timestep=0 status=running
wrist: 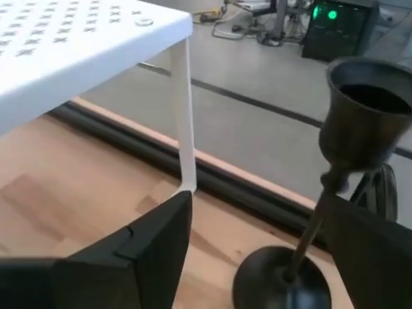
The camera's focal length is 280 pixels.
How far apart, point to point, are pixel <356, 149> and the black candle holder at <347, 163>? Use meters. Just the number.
0.007
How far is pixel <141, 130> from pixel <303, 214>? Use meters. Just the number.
0.186
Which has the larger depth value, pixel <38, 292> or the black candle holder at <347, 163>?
black candle holder at <347, 163>
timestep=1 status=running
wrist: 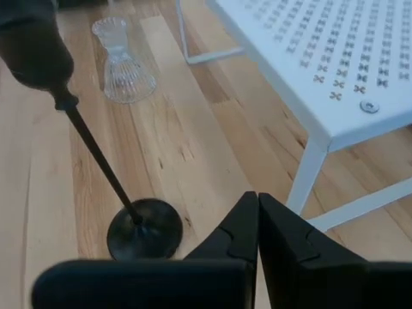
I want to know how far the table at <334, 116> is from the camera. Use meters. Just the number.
0.134
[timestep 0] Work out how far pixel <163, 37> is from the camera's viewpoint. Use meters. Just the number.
0.152
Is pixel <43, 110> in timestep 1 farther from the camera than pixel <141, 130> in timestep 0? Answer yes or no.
yes
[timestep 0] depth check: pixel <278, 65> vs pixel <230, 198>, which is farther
pixel <278, 65>
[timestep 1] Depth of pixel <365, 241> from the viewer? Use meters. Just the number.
0.242
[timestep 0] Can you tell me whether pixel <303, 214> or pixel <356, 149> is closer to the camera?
pixel <356, 149>
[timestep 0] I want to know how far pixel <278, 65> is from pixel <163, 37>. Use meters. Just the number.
2.274
